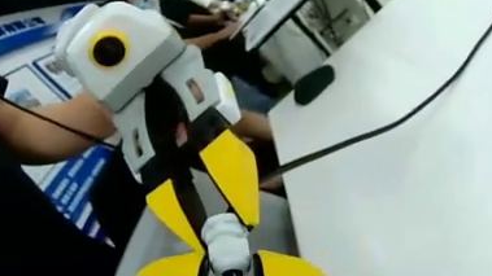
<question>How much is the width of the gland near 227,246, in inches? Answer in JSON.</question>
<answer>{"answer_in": 0.8}</answer>
